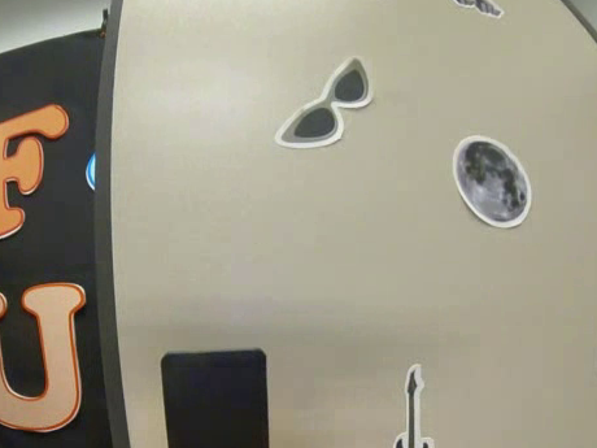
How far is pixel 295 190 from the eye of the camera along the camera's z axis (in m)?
0.175

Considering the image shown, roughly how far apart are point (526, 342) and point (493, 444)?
59 mm

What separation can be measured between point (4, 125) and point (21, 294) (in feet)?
1.424

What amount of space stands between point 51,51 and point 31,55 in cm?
5.3

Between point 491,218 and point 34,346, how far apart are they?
756 mm

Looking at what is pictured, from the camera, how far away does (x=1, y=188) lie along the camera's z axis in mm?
704

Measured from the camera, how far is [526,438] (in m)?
0.169

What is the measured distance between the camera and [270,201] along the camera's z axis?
17.2cm

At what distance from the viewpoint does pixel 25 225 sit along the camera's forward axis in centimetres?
68.8

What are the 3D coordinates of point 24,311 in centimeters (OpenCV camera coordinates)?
(-49.8, 15.8, 64.5)

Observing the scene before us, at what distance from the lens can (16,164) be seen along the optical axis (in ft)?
2.360

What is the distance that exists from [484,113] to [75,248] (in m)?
0.689

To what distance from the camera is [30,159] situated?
2.376 feet

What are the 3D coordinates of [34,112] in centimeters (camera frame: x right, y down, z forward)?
(-52.4, -31.1, 75.4)

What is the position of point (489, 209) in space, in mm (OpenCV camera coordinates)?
(91, -13, 191)

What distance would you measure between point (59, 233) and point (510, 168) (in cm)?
72.4

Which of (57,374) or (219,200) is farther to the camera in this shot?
(57,374)

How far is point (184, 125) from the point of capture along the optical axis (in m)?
0.174

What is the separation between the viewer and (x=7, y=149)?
0.727 m
